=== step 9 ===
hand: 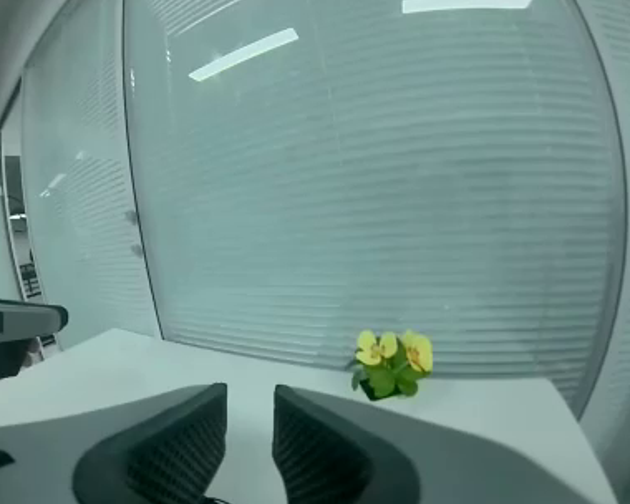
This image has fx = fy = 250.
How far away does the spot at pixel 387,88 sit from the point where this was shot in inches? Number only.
15.7
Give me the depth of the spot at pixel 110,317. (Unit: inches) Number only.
26.2
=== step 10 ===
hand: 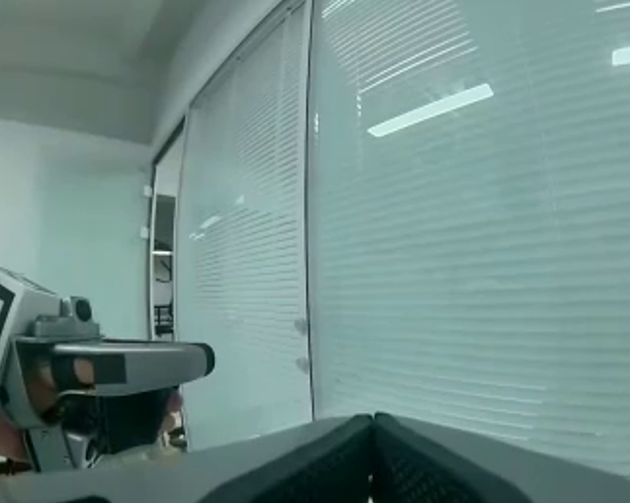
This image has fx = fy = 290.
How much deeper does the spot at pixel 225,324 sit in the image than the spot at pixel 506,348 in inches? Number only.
26.1
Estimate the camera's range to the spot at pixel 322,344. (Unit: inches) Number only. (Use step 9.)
20.1
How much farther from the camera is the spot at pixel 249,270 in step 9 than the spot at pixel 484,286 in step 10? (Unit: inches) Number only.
4.3
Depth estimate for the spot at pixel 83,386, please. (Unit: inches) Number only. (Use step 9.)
14.0
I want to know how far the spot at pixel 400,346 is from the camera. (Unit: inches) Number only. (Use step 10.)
20.5
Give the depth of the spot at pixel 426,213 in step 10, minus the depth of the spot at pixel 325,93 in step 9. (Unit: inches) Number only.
3.2
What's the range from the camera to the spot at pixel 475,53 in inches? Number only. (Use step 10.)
17.5
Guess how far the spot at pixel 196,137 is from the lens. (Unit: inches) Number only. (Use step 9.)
19.5
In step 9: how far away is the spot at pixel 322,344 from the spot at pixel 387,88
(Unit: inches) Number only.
19.3
